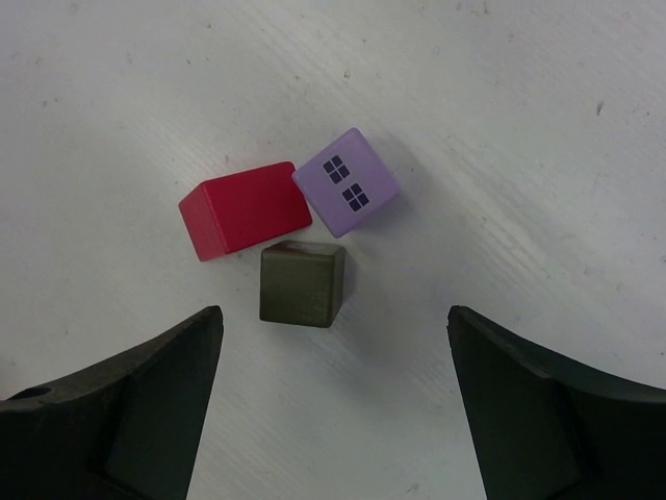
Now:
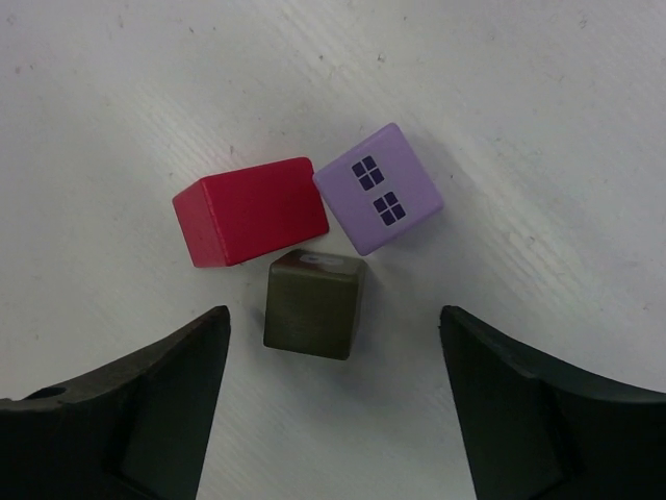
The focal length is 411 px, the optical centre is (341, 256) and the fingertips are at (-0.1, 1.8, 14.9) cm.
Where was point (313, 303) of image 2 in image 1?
[298, 280]
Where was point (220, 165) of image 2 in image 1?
[217, 172]
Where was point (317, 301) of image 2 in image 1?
[302, 279]
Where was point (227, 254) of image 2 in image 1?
[225, 244]
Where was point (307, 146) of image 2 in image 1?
[290, 152]
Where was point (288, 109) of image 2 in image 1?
[272, 123]
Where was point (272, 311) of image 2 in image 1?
[265, 291]
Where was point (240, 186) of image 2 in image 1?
[234, 188]
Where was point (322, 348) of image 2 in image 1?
[308, 318]
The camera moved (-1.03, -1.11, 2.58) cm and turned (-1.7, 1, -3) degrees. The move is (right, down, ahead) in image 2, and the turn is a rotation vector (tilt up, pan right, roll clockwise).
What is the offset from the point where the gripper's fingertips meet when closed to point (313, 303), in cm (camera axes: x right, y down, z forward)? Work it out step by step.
Match in image 1: (298, 280)
Lens distortion: small
With the camera's turn undone = (298, 280) rotated by (1.7, -1, 3) degrees = (290, 265)
Disparity in y = 265 - 303 = -38 px
Pixels from centre = 265 - 256 = 9 px
Depth = (focal length × move down - pixels from centre × move ahead) / disparity = (411 × (-1.11) - 9 × 2.58) / (-38) = (-456.21 - 23.22) / (-38) = -479.43 / (-38) = 12.6 cm
Right of the camera = (x - centre x) × depth / focal length = (313 - 341) × 12.6 / 411 = -0.9 cm
Down from the camera = (y - centre y) × depth / focal length = (303 - 256) × 12.6 / 411 = 1.4 cm
From the fingertips = (right, down, depth) - fingertips = (-0.9, 1.4, 12.6) - (-0.1, 1.8, 14.9) = (-0.8, -0.4, -2.3) cm
If I closed now, would that point be between the fingertips? no
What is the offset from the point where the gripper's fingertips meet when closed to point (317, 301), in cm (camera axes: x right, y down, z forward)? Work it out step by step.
Match in image 1: (302, 279)
Lens distortion: small
With the camera's turn undone = (302, 279) rotated by (1.7, -1, 3) degrees = (294, 265)
Disparity in y = 265 - 301 = -36 px
Pixels from centre = 265 - 256 = 9 px
Depth = (focal length × move down - pixels from centre × move ahead) / disparity = (411 × (-1.11) - 9 × 2.58) / (-36) = (-456.21 - 23.22) / (-36) = -479.43 / (-36) = 13.3 cm
Right of the camera = (x - centre x) × depth / focal length = (317 - 341) × 13.3 / 411 = -0.8 cm
Down from the camera = (y - centre y) × depth / focal length = (301 - 256) × 13.3 / 411 = 1.5 cm
From the fingertips = (right, down, depth) - fingertips = (-0.8, 1.5, 13.3) - (-0.1, 1.8, 14.9) = (-0.7, -0.3, -1.6) cm
If I closed now, would that point be between the fingertips? maybe
